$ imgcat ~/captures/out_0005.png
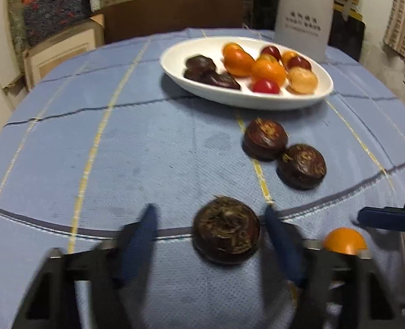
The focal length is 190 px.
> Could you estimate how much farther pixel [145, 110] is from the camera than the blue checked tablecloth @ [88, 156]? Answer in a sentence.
With the blue checked tablecloth @ [88, 156] set to zero depth, pixel [145, 110] sits at 0.043 m.
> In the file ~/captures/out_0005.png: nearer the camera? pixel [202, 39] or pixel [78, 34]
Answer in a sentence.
Weighing pixel [202, 39] against pixel [78, 34] for camera distance, the nearer is pixel [202, 39].
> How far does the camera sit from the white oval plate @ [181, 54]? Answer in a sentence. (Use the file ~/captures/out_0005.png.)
The distance between the camera and the white oval plate @ [181, 54] comes out to 0.276 m.
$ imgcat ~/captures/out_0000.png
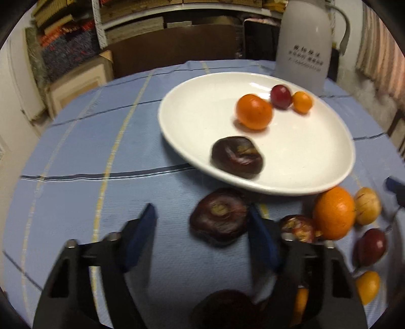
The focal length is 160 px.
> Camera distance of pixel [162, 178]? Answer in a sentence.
The distance between the lens and pixel [162, 178] is 0.150 m.
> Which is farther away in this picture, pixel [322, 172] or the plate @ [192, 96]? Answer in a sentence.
Of pixel [322, 172] and the plate @ [192, 96], the one farther from the camera is the plate @ [192, 96].
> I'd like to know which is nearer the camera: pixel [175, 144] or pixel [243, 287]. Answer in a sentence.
From the camera's viewpoint, the closer of pixel [175, 144] and pixel [243, 287] is pixel [243, 287].
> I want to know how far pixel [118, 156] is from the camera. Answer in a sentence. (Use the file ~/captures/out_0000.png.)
The depth of pixel [118, 156] is 0.175 m.
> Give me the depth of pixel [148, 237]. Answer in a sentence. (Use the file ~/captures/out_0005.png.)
The camera is separated from pixel [148, 237] by 0.097 m.
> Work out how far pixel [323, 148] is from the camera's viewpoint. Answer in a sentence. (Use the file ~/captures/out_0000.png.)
In camera coordinates, pixel [323, 148] has a depth of 0.153 m.
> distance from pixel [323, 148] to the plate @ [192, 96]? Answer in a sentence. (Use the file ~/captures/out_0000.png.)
The 3D distance between pixel [323, 148] and the plate @ [192, 96] comes to 0.199 m.
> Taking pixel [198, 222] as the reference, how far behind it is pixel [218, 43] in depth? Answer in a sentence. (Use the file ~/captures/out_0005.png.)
The additional distance from the camera to pixel [218, 43], beyond pixel [198, 222], is 0.207 m.
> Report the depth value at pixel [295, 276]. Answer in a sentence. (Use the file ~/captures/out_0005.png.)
The camera is separated from pixel [295, 276] by 0.061 m.
